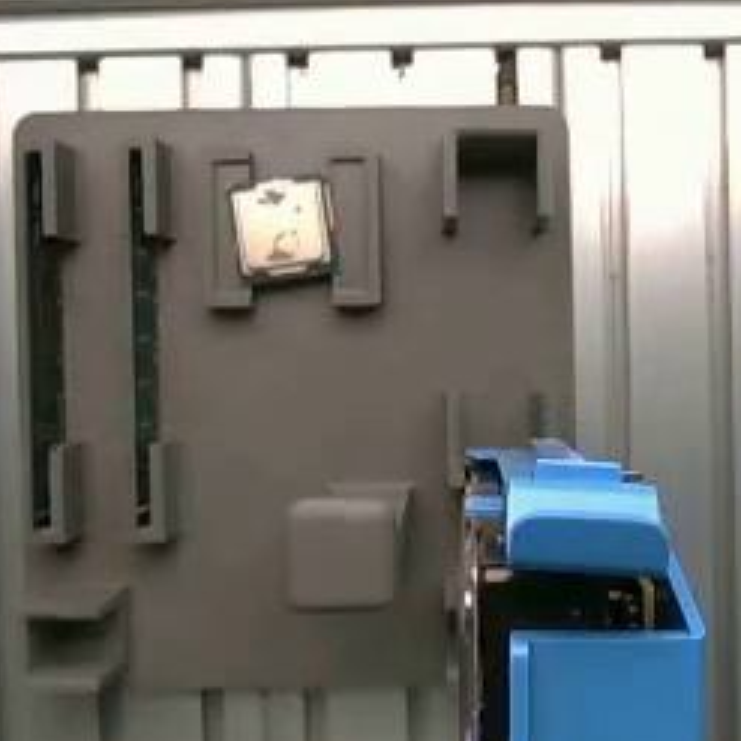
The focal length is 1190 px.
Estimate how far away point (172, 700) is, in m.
0.456
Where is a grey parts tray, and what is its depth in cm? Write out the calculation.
Position in the image: (292, 307)
Edges: (291, 113), (303, 686)
Apparent size = √((303 - 291)² + (686 - 113)²) = 573 px
Actual size ≈ 21.5 cm
Depth = focal length · actual size / apparent size = 1190 · 21.5 / 573 = 44.7 cm
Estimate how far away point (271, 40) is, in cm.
45.0
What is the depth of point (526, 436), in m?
0.447
